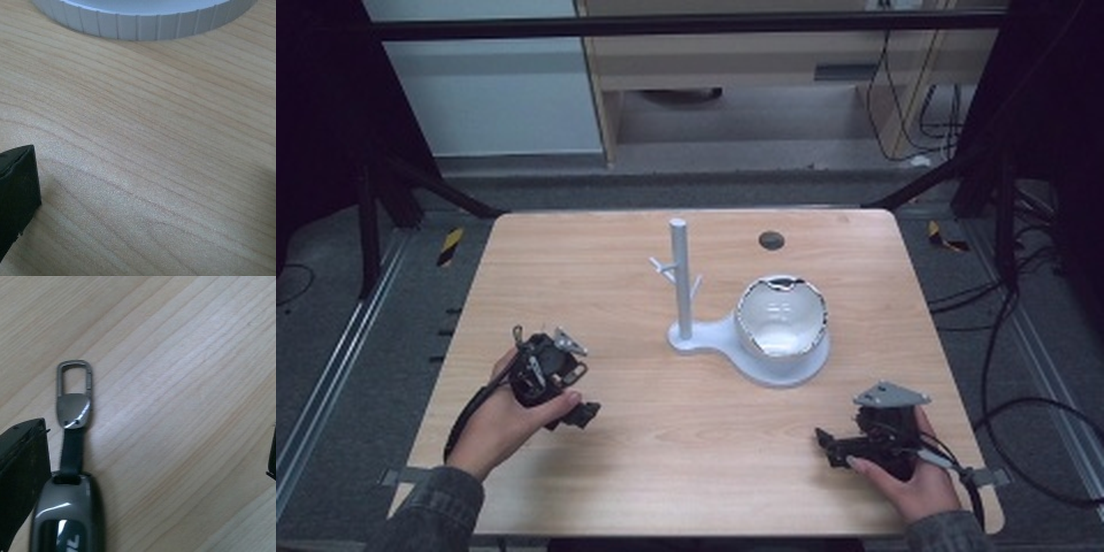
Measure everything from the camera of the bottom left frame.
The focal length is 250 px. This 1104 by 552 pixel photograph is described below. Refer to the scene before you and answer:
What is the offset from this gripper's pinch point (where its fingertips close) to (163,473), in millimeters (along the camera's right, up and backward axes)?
(7, -28, -32)

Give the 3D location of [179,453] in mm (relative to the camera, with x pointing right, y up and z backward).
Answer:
(24, -23, -145)

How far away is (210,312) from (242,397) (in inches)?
2.23

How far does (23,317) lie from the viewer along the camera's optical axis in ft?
0.527

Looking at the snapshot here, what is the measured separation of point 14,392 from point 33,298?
64 millimetres

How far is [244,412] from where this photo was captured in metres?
0.147

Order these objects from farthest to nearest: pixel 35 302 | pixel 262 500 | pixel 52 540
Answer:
pixel 35 302 > pixel 262 500 > pixel 52 540

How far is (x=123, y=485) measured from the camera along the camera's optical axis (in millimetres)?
144

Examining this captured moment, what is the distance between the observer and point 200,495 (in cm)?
14.2

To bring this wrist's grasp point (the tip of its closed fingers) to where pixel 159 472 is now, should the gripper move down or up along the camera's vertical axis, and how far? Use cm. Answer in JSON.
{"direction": "down", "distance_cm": 2.7}

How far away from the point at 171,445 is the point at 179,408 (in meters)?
0.022

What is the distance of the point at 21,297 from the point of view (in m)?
0.163

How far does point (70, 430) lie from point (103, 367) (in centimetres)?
4.4

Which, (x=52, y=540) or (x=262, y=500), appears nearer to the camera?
(x=52, y=540)

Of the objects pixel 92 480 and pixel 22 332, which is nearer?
pixel 92 480

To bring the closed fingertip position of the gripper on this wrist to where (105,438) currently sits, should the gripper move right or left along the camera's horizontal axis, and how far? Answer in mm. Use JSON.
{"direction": "left", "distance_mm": 27}

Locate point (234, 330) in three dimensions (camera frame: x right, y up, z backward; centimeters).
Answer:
(5.9, 5.1, -15.4)

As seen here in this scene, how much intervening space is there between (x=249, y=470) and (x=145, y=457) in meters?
0.060

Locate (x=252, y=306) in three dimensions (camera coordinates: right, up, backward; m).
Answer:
(0.071, 0.067, -0.155)

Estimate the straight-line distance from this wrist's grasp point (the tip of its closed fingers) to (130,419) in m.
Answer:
0.039

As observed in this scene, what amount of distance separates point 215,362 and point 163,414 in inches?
1.76

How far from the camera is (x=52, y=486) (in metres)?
0.127

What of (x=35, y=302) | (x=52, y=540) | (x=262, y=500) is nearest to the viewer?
(x=52, y=540)

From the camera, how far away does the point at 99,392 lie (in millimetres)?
152

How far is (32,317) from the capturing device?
16.0cm

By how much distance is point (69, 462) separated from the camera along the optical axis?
13.4 centimetres

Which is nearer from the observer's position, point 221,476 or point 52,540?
point 52,540
